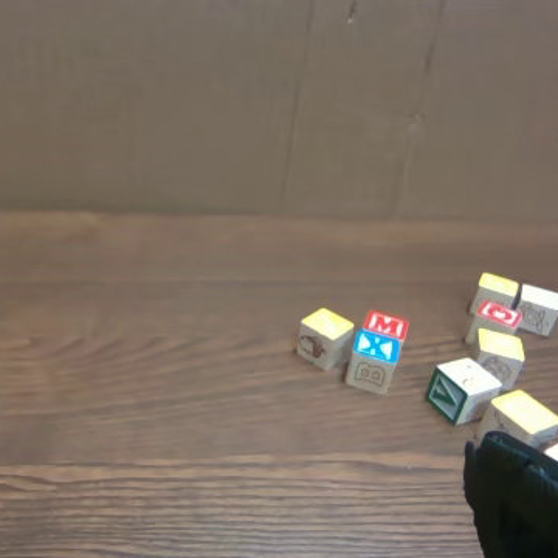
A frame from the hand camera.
Could you tell me the width of the wooden block at (464, 386), in m?
0.039 m wide.
How far from the camera would you say the wooden block at (464, 386) is, in m?
It's about 0.326 m away.
